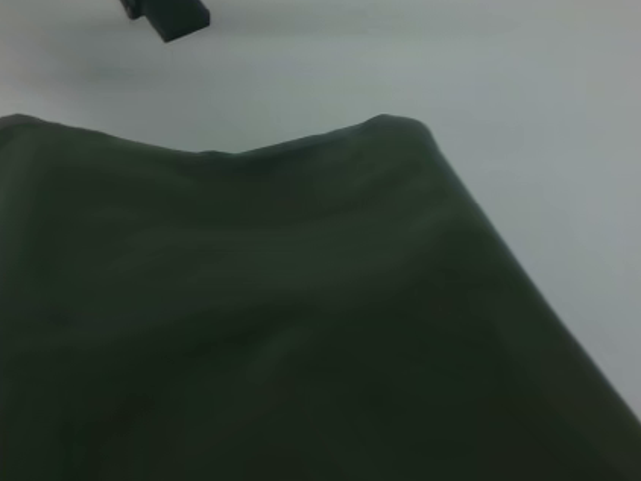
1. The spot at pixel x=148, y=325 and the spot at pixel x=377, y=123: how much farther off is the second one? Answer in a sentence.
The additional distance from the camera to the spot at pixel x=377, y=123, beyond the spot at pixel x=148, y=325, is 14 cm.
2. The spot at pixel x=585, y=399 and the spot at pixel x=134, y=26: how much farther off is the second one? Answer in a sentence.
The additional distance from the camera to the spot at pixel x=134, y=26, beyond the spot at pixel x=585, y=399, is 24 cm.
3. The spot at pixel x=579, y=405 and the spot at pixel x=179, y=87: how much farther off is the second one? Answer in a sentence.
The additional distance from the camera to the spot at pixel x=179, y=87, beyond the spot at pixel x=579, y=405, is 19 cm.
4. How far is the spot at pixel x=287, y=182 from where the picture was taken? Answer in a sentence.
Measured from the camera, the spot at pixel x=287, y=182 is 43 cm away.
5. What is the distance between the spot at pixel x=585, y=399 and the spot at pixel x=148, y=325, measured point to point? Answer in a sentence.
The distance of the spot at pixel x=585, y=399 from the spot at pixel x=148, y=325 is about 16 cm.
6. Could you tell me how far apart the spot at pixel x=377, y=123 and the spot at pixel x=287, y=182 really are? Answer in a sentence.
distance from the spot at pixel x=377, y=123 to the spot at pixel x=287, y=182 is roughly 7 cm
